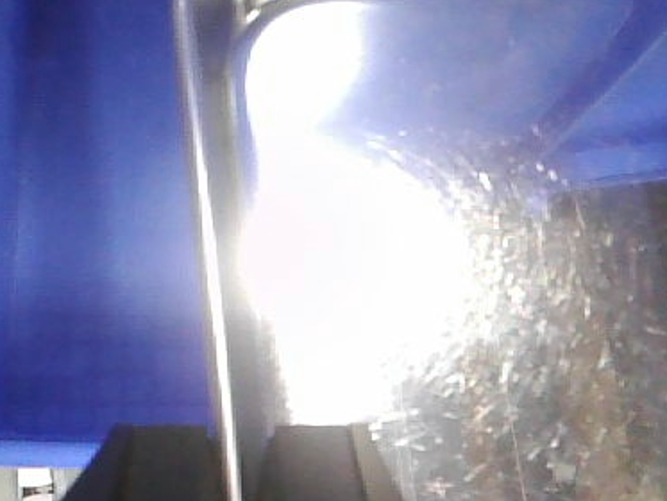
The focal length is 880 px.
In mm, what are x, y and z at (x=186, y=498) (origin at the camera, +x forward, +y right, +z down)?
(97, -16, 27)

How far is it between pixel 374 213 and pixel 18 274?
0.54m

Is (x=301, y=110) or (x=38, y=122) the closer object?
(x=301, y=110)

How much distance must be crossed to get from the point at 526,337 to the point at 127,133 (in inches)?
23.31

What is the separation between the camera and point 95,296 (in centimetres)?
66.5

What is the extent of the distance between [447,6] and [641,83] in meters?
0.05

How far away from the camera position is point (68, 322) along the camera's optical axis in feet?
2.14

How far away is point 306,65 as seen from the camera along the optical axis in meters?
0.16

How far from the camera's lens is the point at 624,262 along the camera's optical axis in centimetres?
18.4

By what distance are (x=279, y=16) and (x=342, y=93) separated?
0.02 meters

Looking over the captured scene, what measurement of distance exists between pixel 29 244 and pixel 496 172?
21.73 inches

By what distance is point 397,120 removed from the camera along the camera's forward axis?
173mm

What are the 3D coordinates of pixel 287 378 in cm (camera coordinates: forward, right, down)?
(15.7, -0.8, 2.3)

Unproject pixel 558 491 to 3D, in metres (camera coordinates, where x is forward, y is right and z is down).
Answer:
(0.168, 0.040, 0.043)

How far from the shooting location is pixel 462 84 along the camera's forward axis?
0.17m

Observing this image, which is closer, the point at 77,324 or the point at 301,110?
the point at 301,110

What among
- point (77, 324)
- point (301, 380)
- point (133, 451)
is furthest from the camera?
point (77, 324)

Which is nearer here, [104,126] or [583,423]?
[583,423]

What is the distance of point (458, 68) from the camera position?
0.17m

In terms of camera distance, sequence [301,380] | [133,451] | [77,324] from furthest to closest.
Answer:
[77,324] > [301,380] > [133,451]

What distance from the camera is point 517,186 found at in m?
0.18

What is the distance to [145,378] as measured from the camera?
65.4 cm

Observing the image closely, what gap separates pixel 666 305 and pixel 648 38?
0.05m
